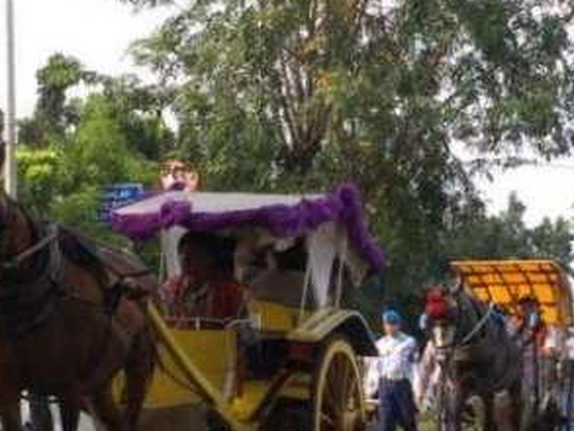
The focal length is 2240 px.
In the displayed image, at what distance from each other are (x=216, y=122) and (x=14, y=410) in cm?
2030

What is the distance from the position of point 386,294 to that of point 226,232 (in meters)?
52.8

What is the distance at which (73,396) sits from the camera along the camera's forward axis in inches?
464

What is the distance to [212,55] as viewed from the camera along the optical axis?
103 ft

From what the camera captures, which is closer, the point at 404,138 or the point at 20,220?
the point at 20,220

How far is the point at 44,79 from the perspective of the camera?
203 ft

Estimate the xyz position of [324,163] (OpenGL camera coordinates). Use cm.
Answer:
(53, 74, -3189)

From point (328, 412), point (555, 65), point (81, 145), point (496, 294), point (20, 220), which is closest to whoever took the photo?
point (20, 220)

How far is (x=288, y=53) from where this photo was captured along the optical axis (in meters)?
32.1

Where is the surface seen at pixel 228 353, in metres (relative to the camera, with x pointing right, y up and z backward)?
(-0.36, -0.84, -13.56)

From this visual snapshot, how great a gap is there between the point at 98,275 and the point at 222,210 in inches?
67.4

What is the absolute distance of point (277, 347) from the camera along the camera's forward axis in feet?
46.6

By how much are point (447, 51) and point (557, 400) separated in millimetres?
10221

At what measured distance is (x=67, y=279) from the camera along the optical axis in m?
11.8

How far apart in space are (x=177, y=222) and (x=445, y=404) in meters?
6.16

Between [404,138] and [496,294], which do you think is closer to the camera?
[496,294]

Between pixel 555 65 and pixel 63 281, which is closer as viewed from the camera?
pixel 63 281

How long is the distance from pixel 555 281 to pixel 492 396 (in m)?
3.09

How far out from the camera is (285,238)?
45.6ft

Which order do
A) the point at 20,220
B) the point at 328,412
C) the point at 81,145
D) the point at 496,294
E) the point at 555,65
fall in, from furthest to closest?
the point at 81,145 → the point at 555,65 → the point at 496,294 → the point at 328,412 → the point at 20,220

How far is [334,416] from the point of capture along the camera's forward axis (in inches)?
563

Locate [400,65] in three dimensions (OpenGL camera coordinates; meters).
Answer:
(1.52, 2.01, -30.16)

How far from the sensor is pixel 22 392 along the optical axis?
11.8 m
